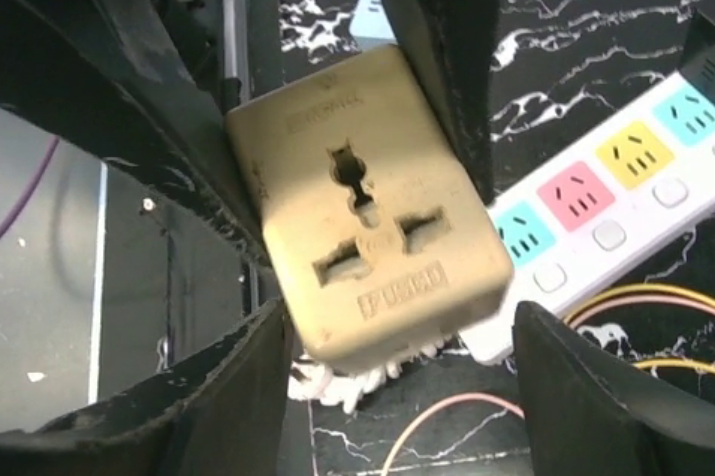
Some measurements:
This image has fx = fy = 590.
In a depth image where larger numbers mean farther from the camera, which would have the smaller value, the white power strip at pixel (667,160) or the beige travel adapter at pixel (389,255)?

the beige travel adapter

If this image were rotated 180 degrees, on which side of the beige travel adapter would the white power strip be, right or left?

left

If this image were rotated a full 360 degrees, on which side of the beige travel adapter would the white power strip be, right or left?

right

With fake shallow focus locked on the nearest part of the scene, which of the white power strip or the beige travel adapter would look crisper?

the beige travel adapter

